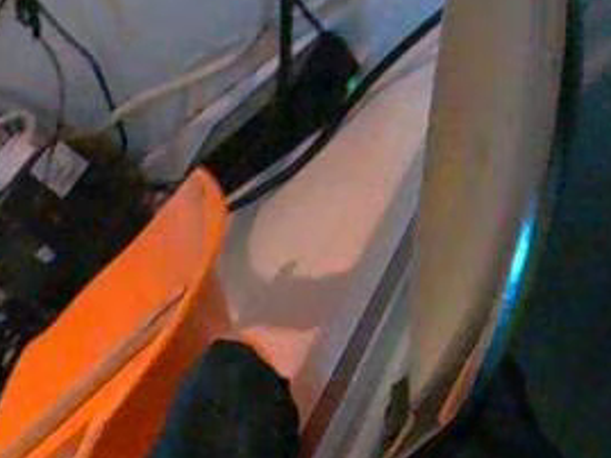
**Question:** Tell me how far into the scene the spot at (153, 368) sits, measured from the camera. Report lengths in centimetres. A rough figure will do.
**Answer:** 28

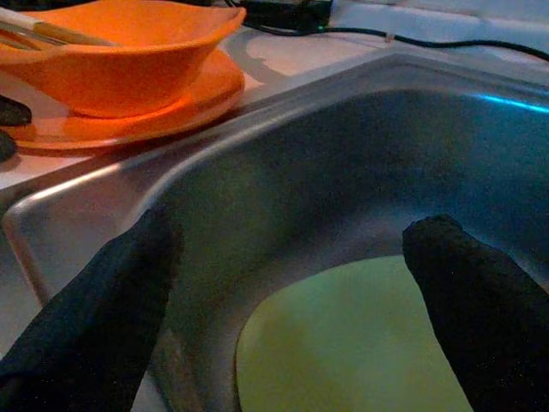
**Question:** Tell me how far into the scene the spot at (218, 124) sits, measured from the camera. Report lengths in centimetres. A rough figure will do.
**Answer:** 25

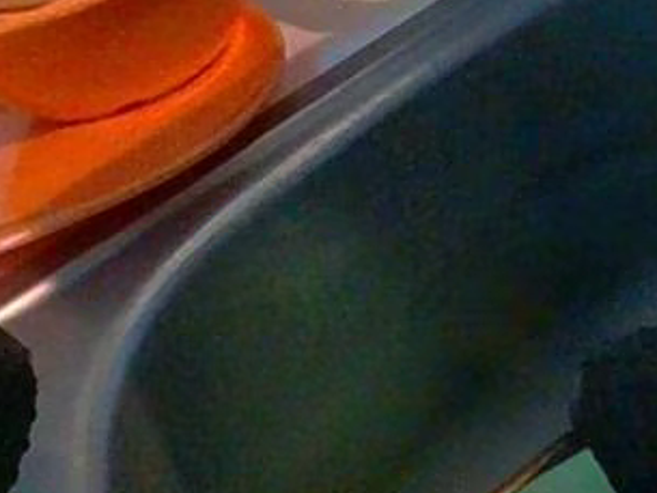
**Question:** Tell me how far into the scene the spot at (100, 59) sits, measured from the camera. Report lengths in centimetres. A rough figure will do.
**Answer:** 28

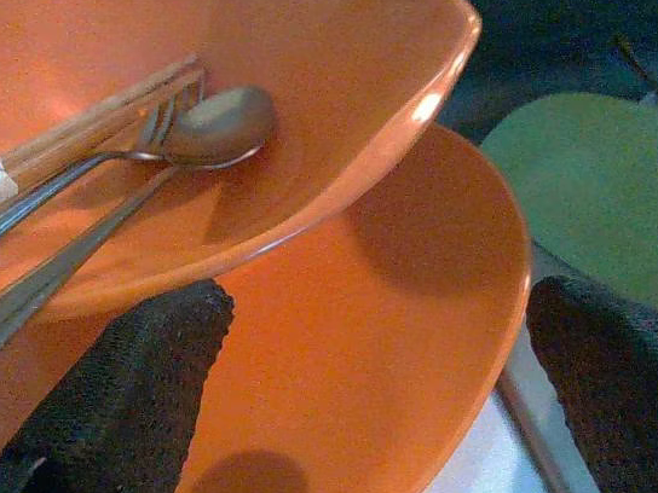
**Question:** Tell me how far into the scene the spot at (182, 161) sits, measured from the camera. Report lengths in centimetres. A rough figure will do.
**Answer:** 18

